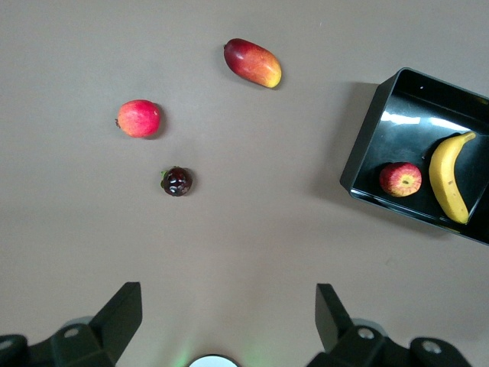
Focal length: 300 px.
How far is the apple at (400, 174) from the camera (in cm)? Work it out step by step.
True size ≈ 6.7 cm
Edge pixels: (400, 162), (400, 196)
Size in pixels = 196 - 162 = 34 px
Depth = focal length × true size / size in pixels = 300 × 6.7 / 34 = 59.1 cm
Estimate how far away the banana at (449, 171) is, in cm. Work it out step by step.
True size ≈ 16.3 cm
Edge pixels: (446, 215), (453, 137)
Size in pixels = √((453 - 446)² + (215 - 137)²) = 78 px
Depth = focal length × true size / size in pixels = 300 × 16.3 / 78 = 62.7 cm
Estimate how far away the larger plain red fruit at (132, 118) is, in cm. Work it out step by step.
True size ≈ 7.8 cm
Edge pixels: (118, 118), (160, 118)
Size in pixels = 160 - 118 = 42 px
Depth = focal length × true size / size in pixels = 300 × 7.8 / 42 = 55.7 cm
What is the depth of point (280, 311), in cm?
69.6
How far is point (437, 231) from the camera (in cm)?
65.3
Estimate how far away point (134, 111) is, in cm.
55.5
